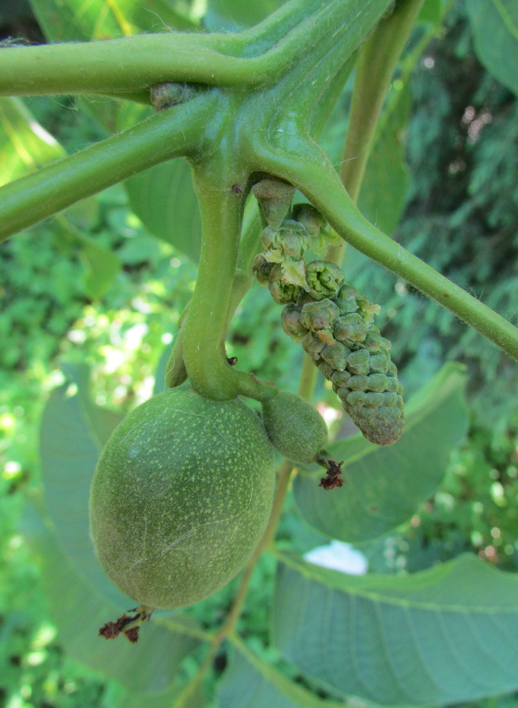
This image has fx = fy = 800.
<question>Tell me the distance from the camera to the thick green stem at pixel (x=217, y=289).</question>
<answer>11.1 cm.</answer>
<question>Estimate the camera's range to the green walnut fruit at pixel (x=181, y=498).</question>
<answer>11.8 cm.</answer>
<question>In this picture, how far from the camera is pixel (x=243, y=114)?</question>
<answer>10.7 cm.</answer>
